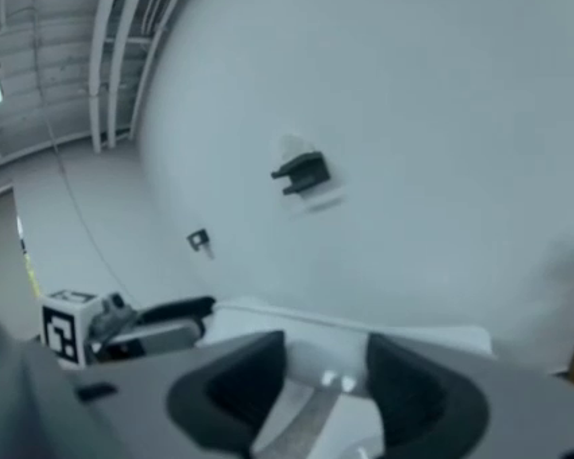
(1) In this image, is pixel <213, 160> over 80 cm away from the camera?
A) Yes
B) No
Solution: A) Yes
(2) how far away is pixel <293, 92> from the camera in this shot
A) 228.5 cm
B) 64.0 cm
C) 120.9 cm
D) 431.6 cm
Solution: B) 64.0 cm
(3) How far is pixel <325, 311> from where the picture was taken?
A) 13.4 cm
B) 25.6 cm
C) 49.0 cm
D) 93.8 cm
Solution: D) 93.8 cm
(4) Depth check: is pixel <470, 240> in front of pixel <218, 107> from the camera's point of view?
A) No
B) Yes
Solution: B) Yes
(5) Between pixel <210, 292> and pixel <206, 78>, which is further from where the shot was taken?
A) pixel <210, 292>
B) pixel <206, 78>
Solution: A) pixel <210, 292>
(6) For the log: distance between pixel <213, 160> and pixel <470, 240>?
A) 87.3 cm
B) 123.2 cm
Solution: B) 123.2 cm
